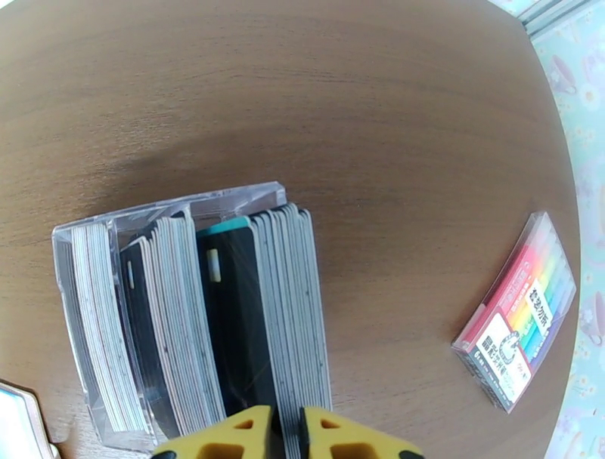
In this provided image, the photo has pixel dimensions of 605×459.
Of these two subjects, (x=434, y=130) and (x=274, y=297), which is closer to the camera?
(x=274, y=297)

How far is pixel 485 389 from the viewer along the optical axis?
197 millimetres

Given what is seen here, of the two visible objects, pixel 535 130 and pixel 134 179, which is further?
pixel 535 130

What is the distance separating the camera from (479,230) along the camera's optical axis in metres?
0.198

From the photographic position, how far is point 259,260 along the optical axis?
3.55 inches

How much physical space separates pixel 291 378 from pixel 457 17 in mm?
324

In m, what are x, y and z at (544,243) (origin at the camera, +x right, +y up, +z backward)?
(0.200, 0.006, -0.196)

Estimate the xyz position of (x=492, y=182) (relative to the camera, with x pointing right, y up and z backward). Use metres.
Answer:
(0.147, 0.052, -0.202)

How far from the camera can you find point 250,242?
9.1 centimetres

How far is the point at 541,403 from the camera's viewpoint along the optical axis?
22.7cm

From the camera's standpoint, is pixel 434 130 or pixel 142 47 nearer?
pixel 142 47

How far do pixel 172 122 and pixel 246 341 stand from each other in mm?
131

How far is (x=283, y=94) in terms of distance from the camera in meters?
0.172

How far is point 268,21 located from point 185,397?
21.9cm

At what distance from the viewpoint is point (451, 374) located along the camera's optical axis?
0.196 metres

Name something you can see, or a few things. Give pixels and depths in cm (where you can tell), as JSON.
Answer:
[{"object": "credit cards", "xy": [227, 317], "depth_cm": 10.3}, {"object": "clear plastic box", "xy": [83, 234]}]

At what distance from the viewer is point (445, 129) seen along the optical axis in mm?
194

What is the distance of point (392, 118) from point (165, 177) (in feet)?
0.469
